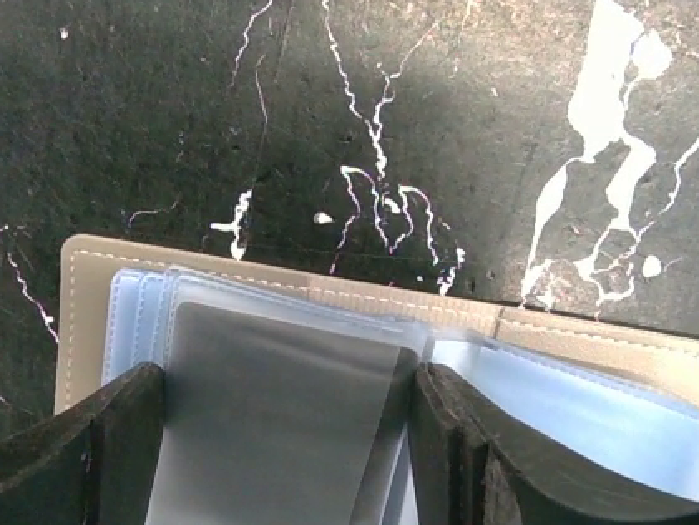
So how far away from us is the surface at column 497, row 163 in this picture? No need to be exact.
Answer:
Its depth is about 0.14 metres.
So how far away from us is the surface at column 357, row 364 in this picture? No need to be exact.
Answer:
Its depth is about 0.14 metres.
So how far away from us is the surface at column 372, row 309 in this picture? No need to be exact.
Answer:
Its depth is about 0.15 metres.
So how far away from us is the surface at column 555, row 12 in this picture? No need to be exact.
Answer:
Its depth is about 0.13 metres.
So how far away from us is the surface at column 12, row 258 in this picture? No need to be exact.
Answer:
Its depth is about 0.15 metres.
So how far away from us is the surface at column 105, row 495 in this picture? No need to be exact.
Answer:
Its depth is about 0.10 metres.
